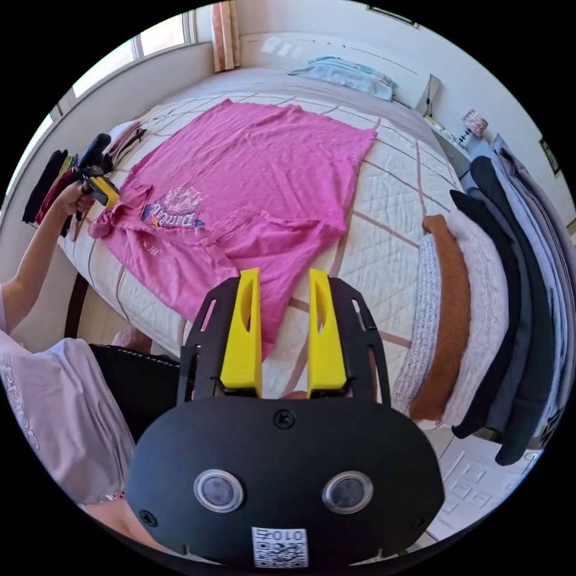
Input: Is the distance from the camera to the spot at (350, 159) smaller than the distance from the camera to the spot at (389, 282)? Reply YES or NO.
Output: NO
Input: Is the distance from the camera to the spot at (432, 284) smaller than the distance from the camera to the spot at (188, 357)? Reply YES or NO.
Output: NO
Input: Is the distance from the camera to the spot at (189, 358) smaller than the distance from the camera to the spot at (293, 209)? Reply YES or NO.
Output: YES
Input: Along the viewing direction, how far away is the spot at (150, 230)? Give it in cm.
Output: 21.9 centimetres
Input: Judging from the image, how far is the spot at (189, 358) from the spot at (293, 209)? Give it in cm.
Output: 24.4 centimetres
